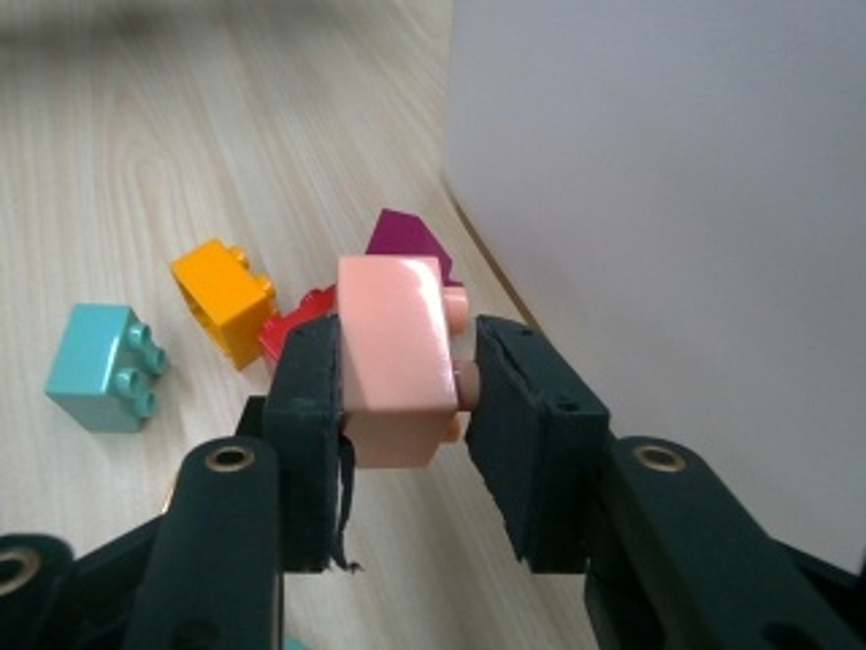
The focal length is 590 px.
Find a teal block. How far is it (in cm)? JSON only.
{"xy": [106, 366], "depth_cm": 17.6}
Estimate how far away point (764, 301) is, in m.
0.108
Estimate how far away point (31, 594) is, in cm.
5.5
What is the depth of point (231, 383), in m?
0.207
